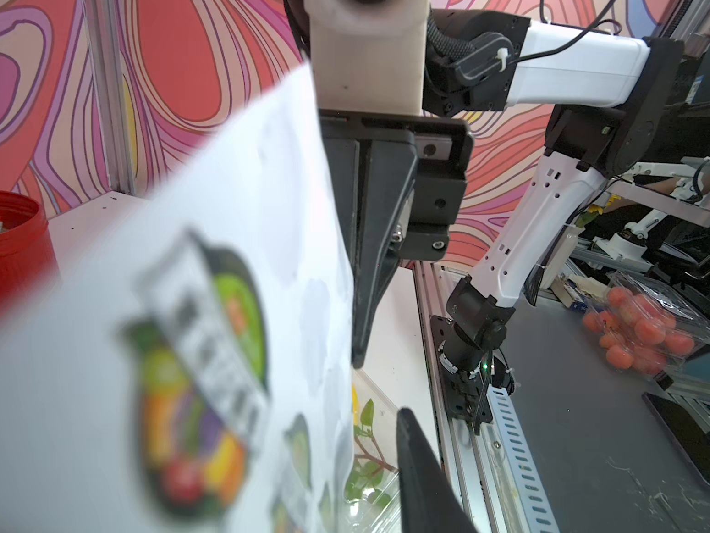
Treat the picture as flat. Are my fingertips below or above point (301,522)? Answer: above
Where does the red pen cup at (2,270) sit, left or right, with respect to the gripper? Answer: left
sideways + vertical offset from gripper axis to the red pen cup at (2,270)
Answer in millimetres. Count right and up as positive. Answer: -366, -67
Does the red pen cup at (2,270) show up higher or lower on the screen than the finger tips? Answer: higher
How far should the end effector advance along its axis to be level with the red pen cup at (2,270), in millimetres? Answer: 207
